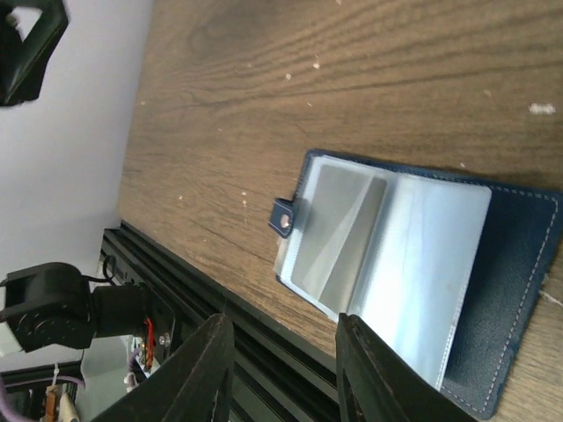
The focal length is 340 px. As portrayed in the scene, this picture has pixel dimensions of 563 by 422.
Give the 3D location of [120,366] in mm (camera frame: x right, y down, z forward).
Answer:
(-243, 238, 520)

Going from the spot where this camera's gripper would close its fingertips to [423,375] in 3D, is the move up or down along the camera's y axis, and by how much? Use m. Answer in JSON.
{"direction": "down", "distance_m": 0.043}

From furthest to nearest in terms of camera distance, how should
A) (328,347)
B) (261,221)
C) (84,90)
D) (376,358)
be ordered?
(84,90), (261,221), (328,347), (376,358)

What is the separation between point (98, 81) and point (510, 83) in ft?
2.237

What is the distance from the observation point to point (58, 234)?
0.643 m

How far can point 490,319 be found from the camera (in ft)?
0.498

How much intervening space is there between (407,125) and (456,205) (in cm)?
6.5

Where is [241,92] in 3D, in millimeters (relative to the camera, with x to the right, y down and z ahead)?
(-39, -119, 344)

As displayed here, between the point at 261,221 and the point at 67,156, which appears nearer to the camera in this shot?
the point at 261,221

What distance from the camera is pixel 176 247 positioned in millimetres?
421

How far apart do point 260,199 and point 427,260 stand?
6.45 inches

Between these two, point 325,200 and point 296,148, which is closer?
point 325,200

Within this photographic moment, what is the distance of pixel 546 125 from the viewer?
0.483ft

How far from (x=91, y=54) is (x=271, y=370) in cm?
64.3

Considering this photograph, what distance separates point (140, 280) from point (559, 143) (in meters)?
0.465

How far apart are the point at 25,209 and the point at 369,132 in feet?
2.098

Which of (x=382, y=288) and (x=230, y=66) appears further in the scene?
(x=230, y=66)

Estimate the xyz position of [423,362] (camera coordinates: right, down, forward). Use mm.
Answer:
(68, 72, 160)

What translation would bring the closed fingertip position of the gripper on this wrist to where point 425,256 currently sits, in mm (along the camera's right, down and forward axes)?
(70, -12, 72)

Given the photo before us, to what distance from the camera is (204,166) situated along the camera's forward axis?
387 millimetres

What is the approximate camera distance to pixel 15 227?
59.9 centimetres

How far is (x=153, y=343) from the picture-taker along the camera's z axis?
409 millimetres

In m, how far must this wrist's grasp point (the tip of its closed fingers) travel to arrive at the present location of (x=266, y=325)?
0.198

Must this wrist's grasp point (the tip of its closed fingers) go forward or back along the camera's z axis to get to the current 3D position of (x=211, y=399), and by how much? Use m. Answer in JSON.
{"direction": "back", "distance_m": 0.018}

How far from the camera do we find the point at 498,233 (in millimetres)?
153

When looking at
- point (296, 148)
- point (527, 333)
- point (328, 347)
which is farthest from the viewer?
point (296, 148)

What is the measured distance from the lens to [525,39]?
6.19 inches
